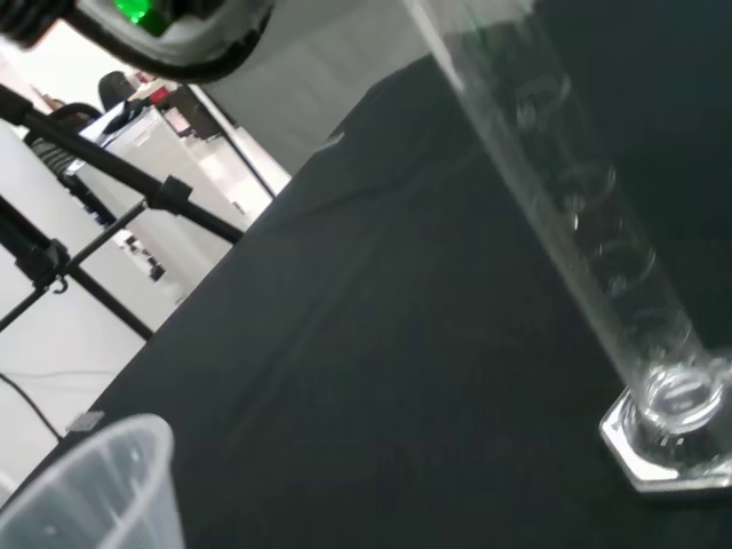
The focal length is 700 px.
> Does pixel x=400, y=476 sit beyond the 610 millimetres mark from the camera? (Y/N)
N
> Not the pixel distance, the real one: how far is pixel x=400, y=476 from pixel x=629, y=122? A rough figure will do. Write numbers in words.
two hundred sixty-eight millimetres
> How far are pixel x=259, y=125 and pixel x=46, y=390 from each other? A rough figure will do. Write numbers in words.
one thousand fifty-eight millimetres
> Is it more than 1000 millimetres from the camera to pixel x=259, y=125? (Y/N)
Y
> Is pixel x=46, y=390 out past 1000 millimetres from the camera? (Y/N)
Y
> What's the range from the camera to pixel x=629, y=122? A rough figure will do. Write numbers in words.
four hundred thirty-eight millimetres
> camera to pixel x=581, y=17 distance pls
A rough figure will do. Write numbers in words.
six hundred fifty-one millimetres
